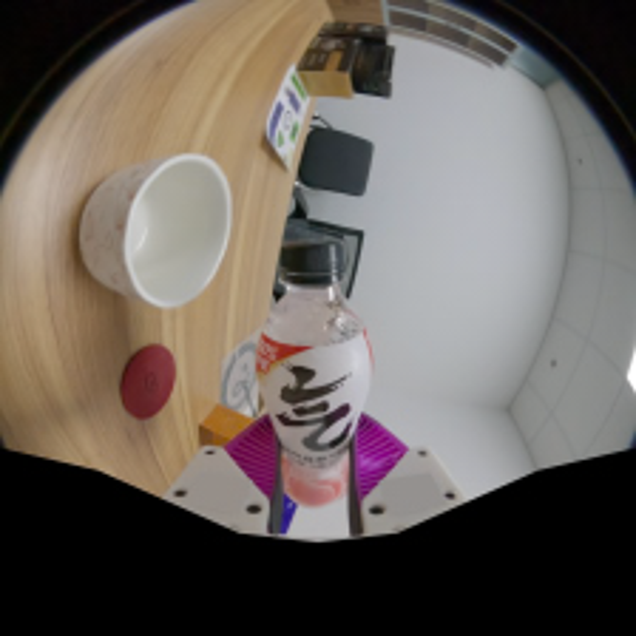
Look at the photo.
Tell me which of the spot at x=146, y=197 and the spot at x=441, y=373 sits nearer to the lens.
The spot at x=146, y=197.
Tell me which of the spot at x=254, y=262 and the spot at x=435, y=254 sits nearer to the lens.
The spot at x=254, y=262.
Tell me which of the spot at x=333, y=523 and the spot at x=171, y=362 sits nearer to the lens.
The spot at x=171, y=362.
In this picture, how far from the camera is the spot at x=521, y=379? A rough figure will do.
156 centimetres.
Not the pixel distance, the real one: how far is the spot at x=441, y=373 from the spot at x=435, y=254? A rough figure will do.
87 centimetres.
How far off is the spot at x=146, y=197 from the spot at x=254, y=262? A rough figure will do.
28 centimetres.
